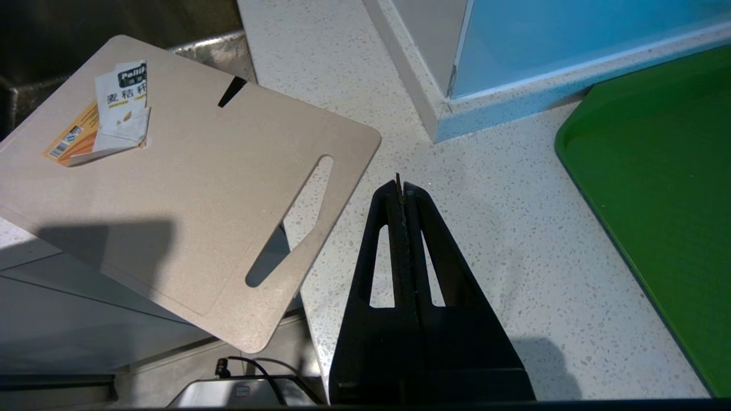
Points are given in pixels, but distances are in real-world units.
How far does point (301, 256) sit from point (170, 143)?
0.20 metres

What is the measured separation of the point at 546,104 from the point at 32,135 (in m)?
0.56

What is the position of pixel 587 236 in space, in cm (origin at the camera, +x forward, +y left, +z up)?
(32.8, -19.6, -2.5)

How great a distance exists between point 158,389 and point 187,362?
107 mm

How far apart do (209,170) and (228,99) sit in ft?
0.30

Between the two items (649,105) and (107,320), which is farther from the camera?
(107,320)

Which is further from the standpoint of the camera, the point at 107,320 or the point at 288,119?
the point at 107,320

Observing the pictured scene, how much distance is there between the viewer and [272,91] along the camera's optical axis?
0.41m

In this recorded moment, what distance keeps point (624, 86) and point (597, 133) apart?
0.05 m

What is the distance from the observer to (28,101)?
703 mm

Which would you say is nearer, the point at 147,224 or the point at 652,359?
the point at 652,359

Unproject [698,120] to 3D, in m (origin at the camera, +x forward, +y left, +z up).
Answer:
(0.380, -0.344, 0.091)

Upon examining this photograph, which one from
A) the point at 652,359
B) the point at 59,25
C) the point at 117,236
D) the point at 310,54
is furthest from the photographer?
the point at 59,25

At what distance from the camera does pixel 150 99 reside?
0.42 metres

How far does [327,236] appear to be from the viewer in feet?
1.11

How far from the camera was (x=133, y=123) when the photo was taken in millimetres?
402

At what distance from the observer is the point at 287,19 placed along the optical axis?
18.33 inches

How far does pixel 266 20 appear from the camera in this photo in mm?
466

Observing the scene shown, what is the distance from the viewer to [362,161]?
0.37m

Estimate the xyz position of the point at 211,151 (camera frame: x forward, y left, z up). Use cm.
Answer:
(38.3, 16.6, 5.9)

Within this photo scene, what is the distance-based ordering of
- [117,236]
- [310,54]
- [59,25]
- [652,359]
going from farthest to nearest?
[59,25]
[310,54]
[117,236]
[652,359]

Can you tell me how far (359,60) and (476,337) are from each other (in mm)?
409

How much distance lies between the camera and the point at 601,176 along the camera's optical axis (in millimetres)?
356
